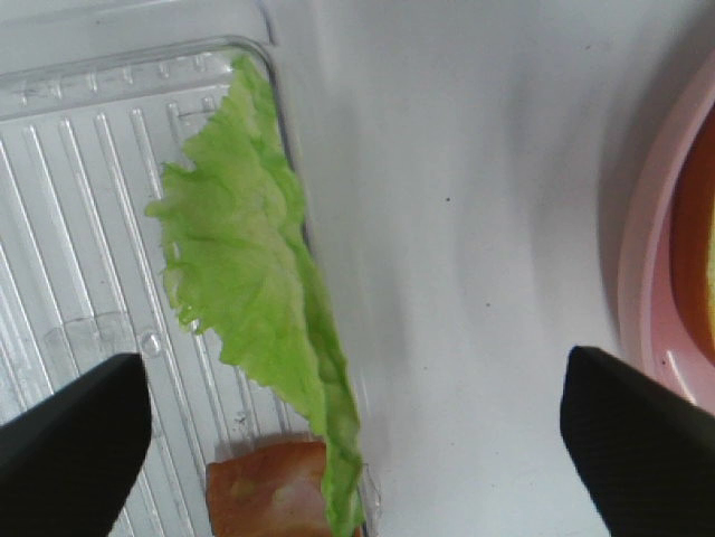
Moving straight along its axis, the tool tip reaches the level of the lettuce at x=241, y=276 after 5 cm.
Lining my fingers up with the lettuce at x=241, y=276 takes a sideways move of 3 cm to the left.
